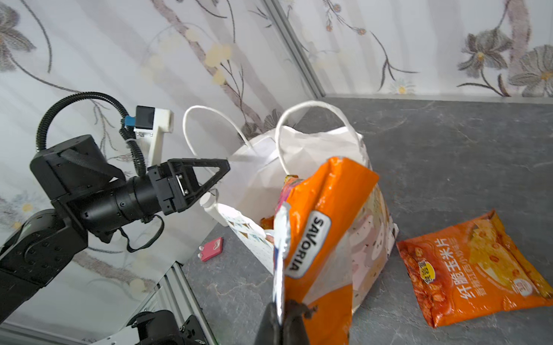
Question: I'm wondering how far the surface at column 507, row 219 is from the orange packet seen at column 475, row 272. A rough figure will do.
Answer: around 10 centimeters

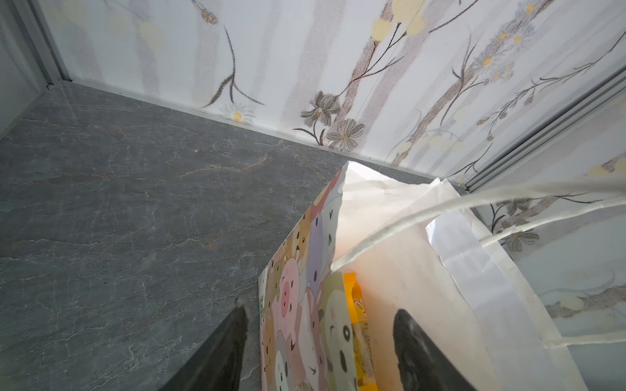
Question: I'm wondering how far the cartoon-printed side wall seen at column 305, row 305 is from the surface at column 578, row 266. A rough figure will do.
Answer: around 86 centimeters

